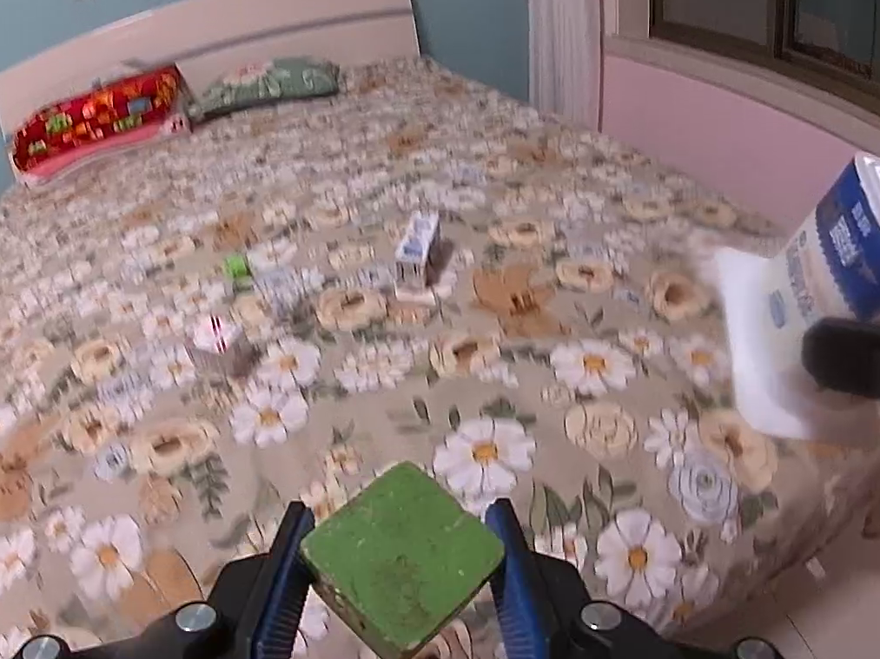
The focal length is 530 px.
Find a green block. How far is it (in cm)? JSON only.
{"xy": [400, 559], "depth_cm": 9.6}
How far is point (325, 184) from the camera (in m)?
0.957
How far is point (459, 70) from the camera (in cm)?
207.3
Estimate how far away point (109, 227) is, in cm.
100.2
